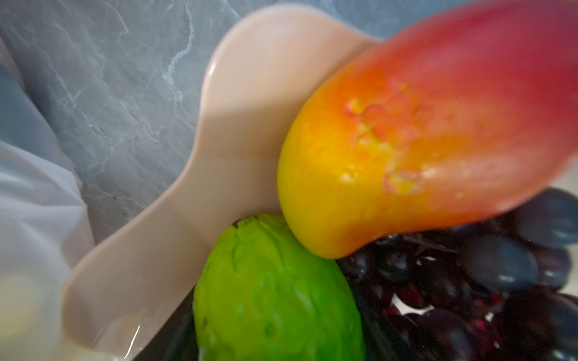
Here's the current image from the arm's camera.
Report the point-to-point distance between the grapes @ (469, 281) and the surface at (104, 160). I need it in millimetres. Number only.
Answer:
196
distance camera the grapes @ (469, 281)
I need it in millimetres. Number only.
Answer:
72
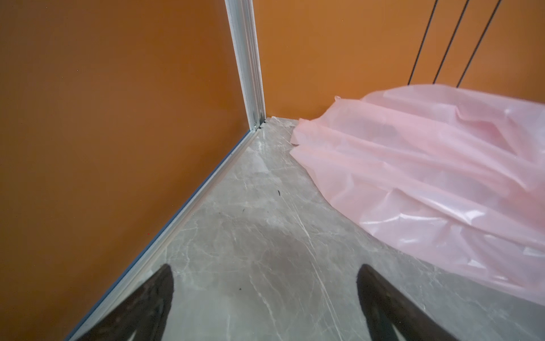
Report the point-to-point distance between the bag @ (427, 177) and the surface at (371, 310). I need it in millimetres. Number only.
Answer:
185
distance camera the bag @ (427, 177)
I need it in millimetres. Number only.
Answer:
205
